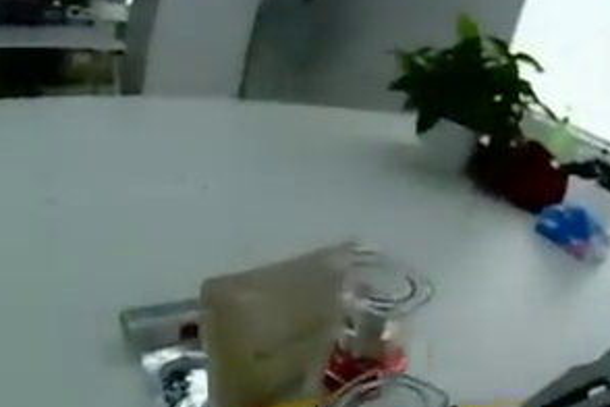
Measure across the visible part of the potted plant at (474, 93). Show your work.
Physical size ≈ 27.9 cm
Edges: (448, 47), (507, 150)
Size in pixels = √((507 − 448)² + (150 − 47)²) = 119 px
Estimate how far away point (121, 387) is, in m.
0.257
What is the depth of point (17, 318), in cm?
26.6
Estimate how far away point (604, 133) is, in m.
1.956
